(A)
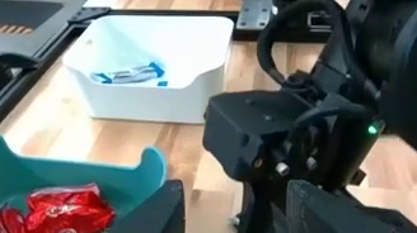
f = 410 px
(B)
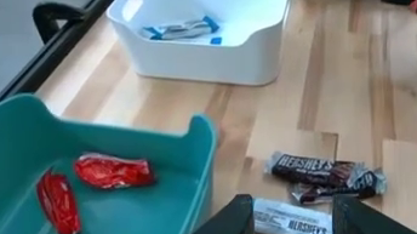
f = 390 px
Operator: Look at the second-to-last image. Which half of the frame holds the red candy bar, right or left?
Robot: Left.
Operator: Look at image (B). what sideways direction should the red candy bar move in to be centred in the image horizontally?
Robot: Right.
